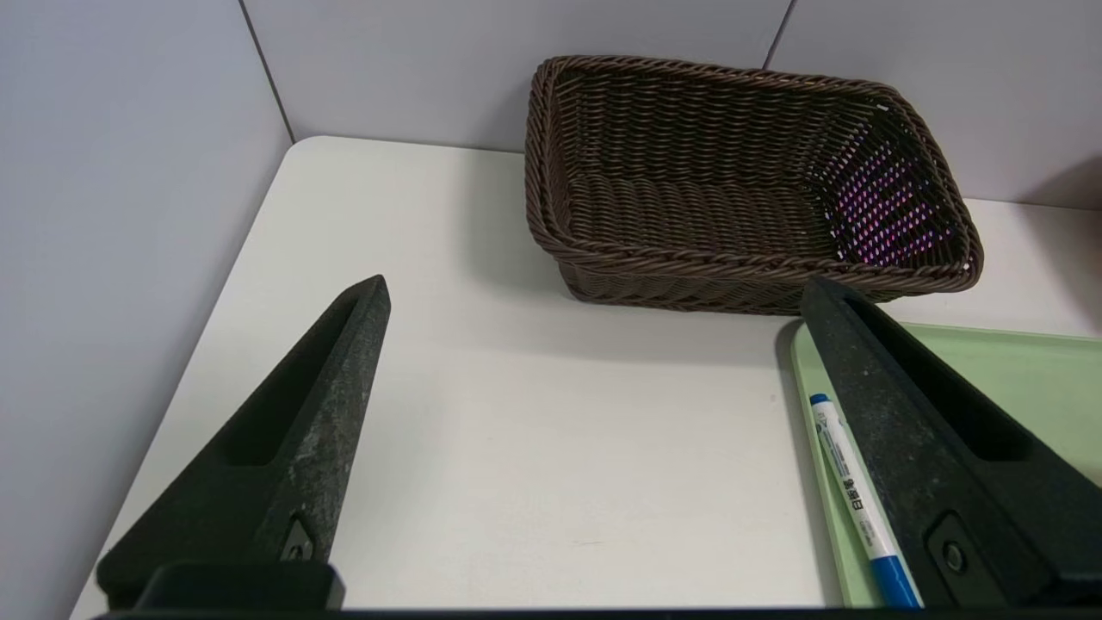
the brown basket width estimate (inches) ... 7.6
the brown basket length estimate (inches) ... 11.8
the brown basket depth (inches) ... 19.5
depth reading for the marker (inches) ... 13.8
